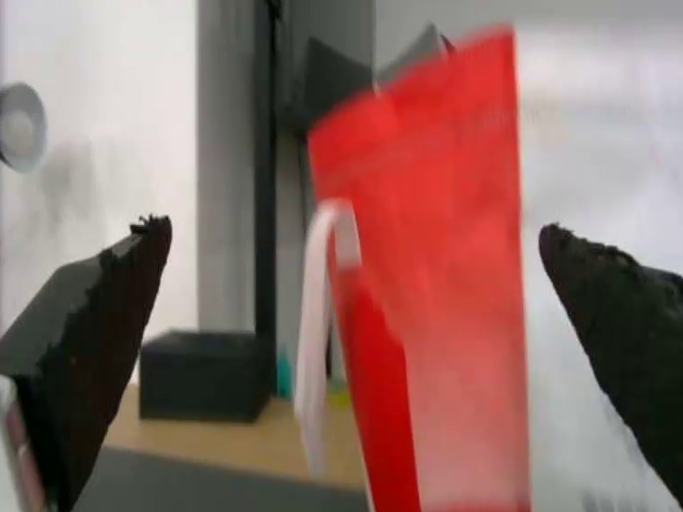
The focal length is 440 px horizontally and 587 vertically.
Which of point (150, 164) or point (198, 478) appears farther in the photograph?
point (150, 164)

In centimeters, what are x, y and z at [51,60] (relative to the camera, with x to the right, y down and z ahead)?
(-65.0, -32.9, 92.8)

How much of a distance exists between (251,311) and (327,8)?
2.104 feet

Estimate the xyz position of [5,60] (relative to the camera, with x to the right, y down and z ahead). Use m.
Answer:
(-0.777, -0.340, 0.952)

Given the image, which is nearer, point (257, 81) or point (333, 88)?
point (257, 81)

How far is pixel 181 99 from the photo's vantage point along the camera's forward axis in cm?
86.8

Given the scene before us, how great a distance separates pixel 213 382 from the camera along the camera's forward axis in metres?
0.710

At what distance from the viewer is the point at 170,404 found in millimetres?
718

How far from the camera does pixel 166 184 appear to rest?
0.884m

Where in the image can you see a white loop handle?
(320, 330)

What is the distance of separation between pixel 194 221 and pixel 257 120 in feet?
0.720

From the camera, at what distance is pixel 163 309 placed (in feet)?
2.942

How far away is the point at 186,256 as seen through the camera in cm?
88.3

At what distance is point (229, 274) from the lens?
1.016 metres

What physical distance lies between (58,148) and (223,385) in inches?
23.60

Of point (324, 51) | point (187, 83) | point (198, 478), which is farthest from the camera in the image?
point (324, 51)

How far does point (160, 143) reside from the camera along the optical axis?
0.882m

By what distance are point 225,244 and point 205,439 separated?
0.408m
